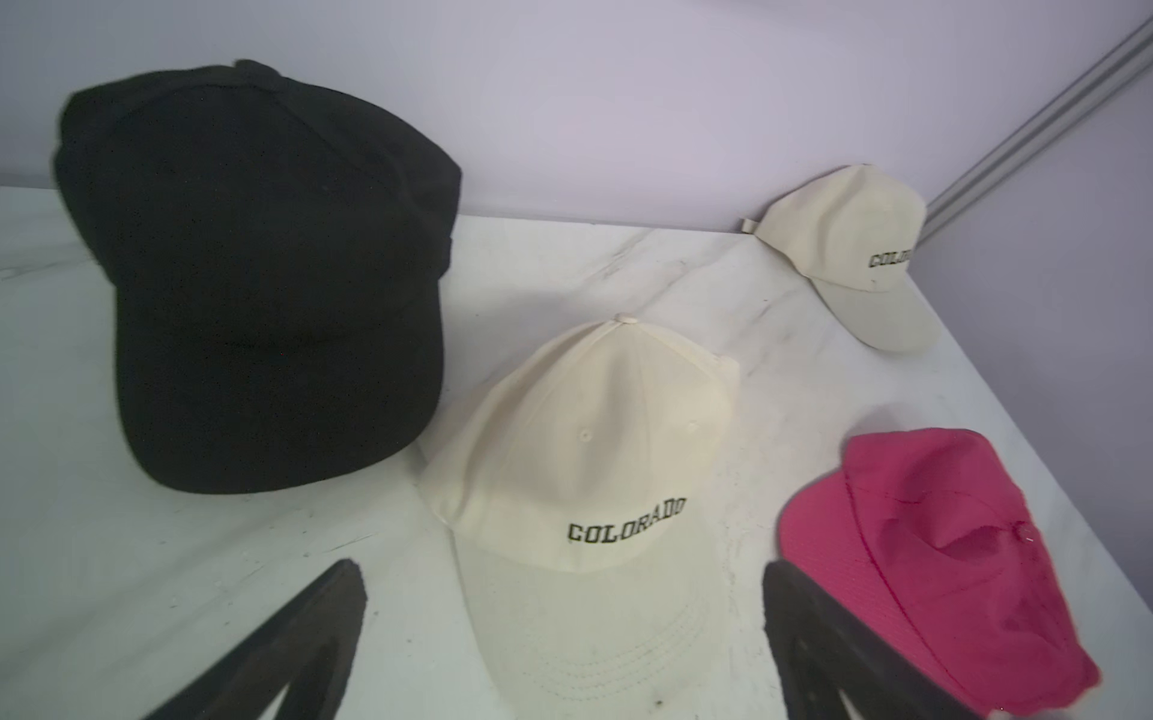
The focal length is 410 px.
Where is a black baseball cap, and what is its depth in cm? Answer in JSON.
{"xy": [262, 203], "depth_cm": 20.2}
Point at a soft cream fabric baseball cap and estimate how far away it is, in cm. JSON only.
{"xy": [570, 461], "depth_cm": 22.5}
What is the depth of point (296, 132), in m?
0.222
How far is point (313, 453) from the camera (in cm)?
23.2
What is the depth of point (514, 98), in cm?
35.1
